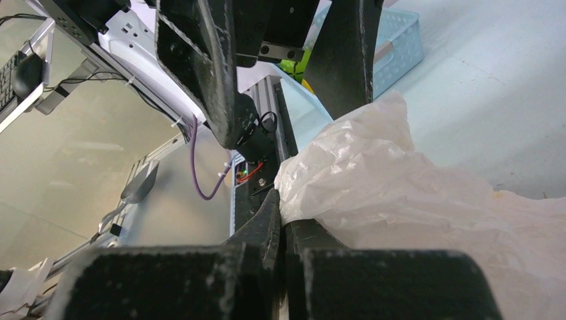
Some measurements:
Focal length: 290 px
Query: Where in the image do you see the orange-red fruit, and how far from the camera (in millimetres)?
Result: Not in frame.
Query: What distance is there between the spot at (494,115) and the spot at (187,135) (millimetres)? Leave out the unit.
Result: 748
Query: At what distance from the camera does the spot at (497,60) appear (millimetres)? Leave out the unit.
Result: 412
Query: Locate the bag and estimate the distance from the camera (millimetres).
Result: (427,193), 100 mm
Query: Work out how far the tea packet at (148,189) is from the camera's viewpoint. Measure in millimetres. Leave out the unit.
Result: Tea packet not visible.
